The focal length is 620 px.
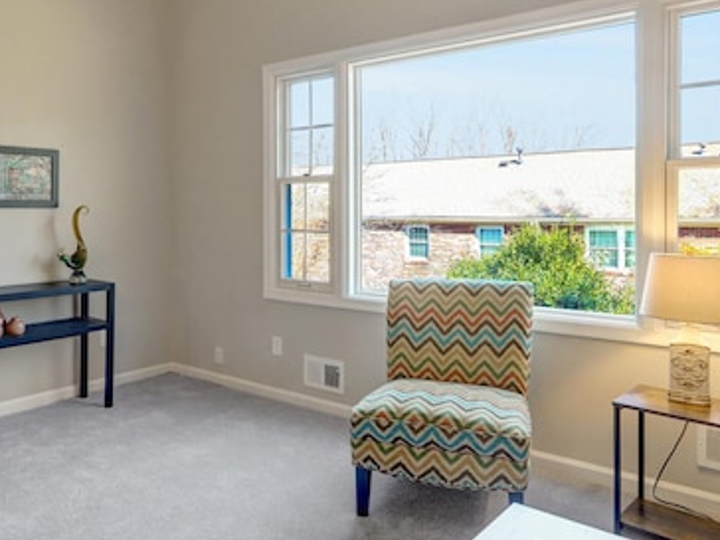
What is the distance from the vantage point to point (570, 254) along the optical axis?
3274 mm

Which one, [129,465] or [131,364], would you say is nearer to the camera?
[129,465]

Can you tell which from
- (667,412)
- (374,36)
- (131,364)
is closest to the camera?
(667,412)

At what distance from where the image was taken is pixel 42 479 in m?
2.77

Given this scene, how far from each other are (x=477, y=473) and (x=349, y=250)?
1660 millimetres

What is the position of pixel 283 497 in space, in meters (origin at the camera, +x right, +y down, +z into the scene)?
(-0.34, 0.98, 2.72)

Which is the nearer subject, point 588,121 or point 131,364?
point 588,121

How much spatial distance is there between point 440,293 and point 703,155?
124cm

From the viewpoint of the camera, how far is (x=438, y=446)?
2.48 meters

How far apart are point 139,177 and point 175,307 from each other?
1.02 metres

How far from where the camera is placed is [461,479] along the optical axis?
8.10 feet

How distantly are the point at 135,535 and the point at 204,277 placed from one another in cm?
231

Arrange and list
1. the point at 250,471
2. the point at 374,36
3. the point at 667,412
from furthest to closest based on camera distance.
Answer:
the point at 374,36 → the point at 250,471 → the point at 667,412

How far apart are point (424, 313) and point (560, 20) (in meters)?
1.51

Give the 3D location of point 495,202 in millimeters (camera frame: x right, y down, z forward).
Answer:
(729, -378, 3488)

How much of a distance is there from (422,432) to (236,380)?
2.12 metres

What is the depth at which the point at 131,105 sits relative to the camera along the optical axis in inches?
166

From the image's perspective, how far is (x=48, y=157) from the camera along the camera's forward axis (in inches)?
146

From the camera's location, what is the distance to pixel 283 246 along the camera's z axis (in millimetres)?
4071

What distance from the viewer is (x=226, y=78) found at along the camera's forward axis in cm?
420

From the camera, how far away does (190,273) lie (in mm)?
4509

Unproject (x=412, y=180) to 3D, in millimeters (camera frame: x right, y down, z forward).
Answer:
(300, -538, 3719)

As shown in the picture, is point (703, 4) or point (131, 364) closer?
point (703, 4)
